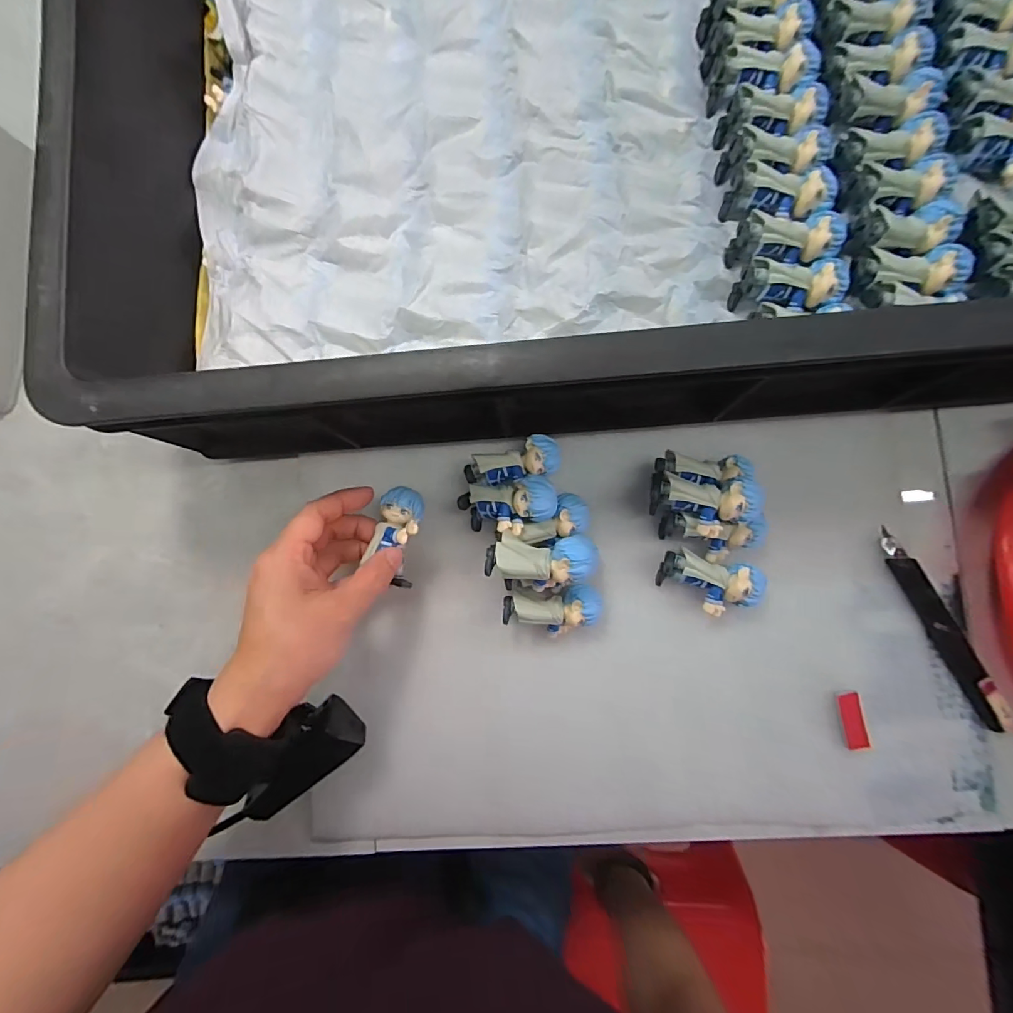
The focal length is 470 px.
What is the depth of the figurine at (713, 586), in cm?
30.3
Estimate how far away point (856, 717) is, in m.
0.293
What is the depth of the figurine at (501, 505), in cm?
30.1
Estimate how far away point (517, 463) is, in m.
0.304
